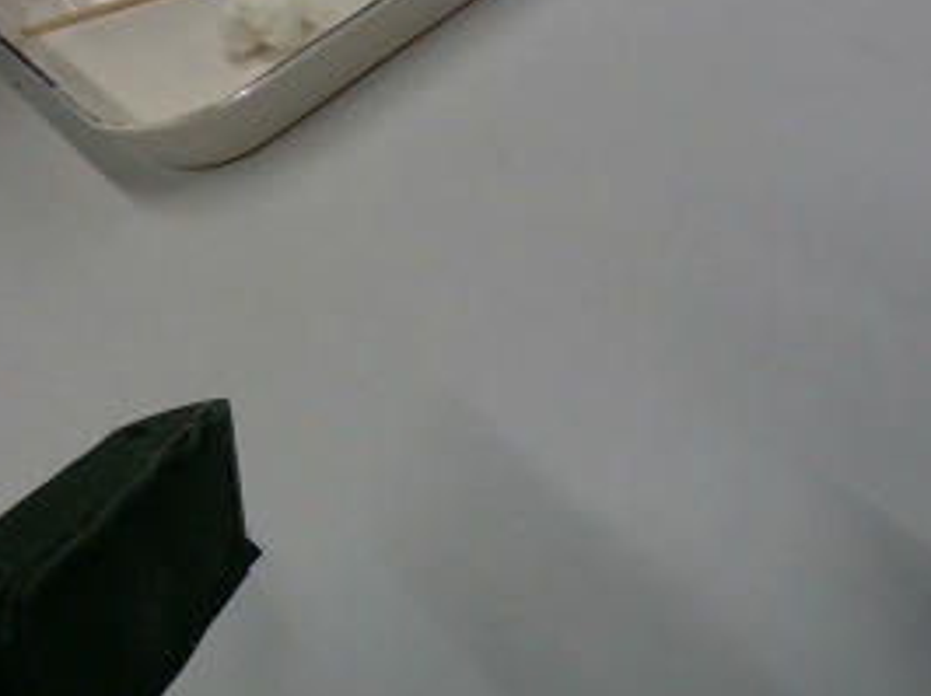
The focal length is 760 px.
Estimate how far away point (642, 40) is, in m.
0.19
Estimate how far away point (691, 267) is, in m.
0.15
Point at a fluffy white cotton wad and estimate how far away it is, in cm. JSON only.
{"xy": [264, 22], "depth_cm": 20.0}
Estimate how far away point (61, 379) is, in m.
0.16
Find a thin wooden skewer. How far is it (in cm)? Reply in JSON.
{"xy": [68, 19], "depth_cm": 24.4}
